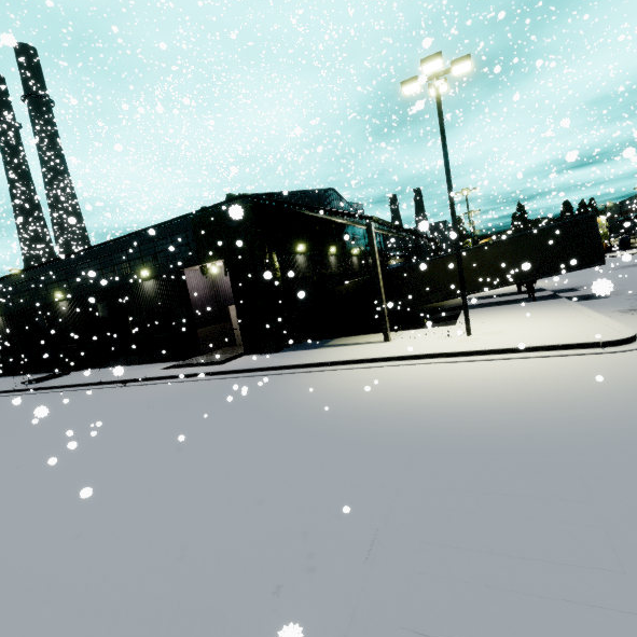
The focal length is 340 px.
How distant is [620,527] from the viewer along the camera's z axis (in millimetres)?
3604

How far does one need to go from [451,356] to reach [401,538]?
27.1 ft

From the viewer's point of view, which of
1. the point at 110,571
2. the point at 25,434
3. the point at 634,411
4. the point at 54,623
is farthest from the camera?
the point at 25,434

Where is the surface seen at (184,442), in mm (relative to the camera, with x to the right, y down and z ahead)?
(-3215, 2997, 8339)

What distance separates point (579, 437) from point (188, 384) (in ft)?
45.2

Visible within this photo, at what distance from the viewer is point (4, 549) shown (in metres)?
5.32

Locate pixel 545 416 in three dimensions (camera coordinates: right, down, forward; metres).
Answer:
(4.29, 1.85, 6.36)

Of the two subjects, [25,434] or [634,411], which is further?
[25,434]

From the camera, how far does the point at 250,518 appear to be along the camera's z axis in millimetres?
4910

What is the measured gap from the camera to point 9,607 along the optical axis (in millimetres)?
4113

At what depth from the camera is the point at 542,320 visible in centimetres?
1383

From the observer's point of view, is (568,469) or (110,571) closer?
(110,571)

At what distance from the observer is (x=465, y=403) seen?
7.63m

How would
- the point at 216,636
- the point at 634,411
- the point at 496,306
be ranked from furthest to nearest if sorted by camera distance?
the point at 496,306 → the point at 634,411 → the point at 216,636

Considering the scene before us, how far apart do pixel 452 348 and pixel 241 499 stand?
8857 millimetres

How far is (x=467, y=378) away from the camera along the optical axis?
30.4ft

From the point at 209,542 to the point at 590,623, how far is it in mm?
4138

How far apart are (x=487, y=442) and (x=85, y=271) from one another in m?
26.1

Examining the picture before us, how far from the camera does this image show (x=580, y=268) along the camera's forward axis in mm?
18278

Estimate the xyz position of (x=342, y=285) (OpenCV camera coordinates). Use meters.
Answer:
(1.69, -2.33, 24.33)

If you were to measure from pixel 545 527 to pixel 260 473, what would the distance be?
14.2ft

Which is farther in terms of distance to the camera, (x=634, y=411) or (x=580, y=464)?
(x=634, y=411)

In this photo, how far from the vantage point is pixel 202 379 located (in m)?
15.2
